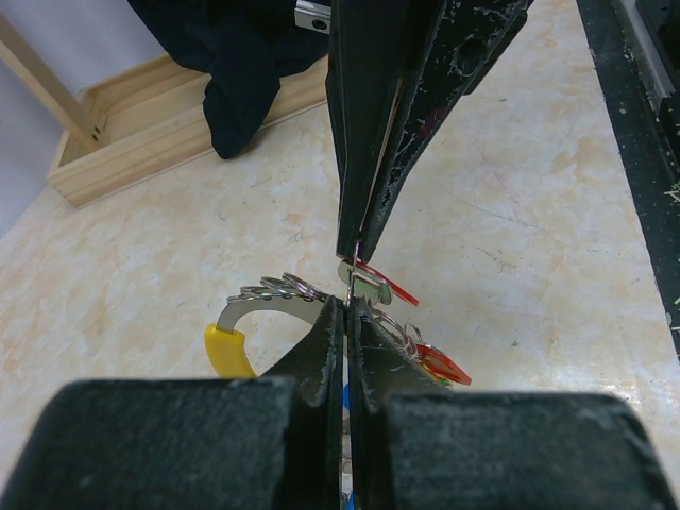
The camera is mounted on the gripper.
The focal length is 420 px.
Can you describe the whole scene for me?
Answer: A dark gripper reaches in from the bottom edge, and another pair of scuffed black jaws comes down from the top. Between them are metal rings and small pieces with red and yellow parts on a cream, marbled surface. A wooden frame stands against a pale wall at the back left.
how far away is the point located at (x=374, y=284) from the point at (x=204, y=362)
Use m. Roughly is fine. Leave out the unit.
Answer: 0.21
The point at (x=439, y=367) is how far from the camera, in m? Roughly is fine. Leave out the unit.
Answer: 0.19
Which of these two is further from the camera: the point at (x=204, y=362), the point located at (x=374, y=284)?
Answer: point at (x=204, y=362)
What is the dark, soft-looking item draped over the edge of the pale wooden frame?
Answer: It looks like a piece of dark navy or black cloth.
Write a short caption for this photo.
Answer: Two sets of dark gripper jaws meet over small metal and colourful items on a pale, marbled tabletop.
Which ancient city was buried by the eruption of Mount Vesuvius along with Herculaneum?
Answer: Pompeii
